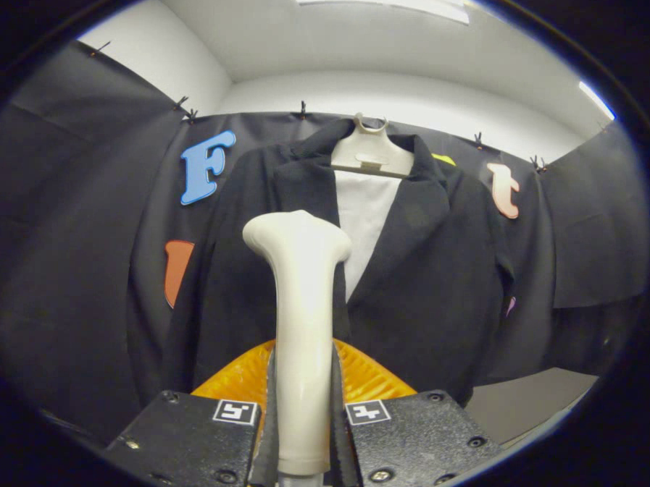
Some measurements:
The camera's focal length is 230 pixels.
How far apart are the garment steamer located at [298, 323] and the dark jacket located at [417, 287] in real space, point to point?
15.8 cm
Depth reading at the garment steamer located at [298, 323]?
11.5 cm
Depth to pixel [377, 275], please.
22.0 cm
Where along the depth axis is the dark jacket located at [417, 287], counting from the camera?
22.7 cm
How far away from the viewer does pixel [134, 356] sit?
58.6 cm
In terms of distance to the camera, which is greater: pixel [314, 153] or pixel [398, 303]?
pixel [314, 153]
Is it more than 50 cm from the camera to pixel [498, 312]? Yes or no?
no
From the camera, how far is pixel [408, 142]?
32.6 cm
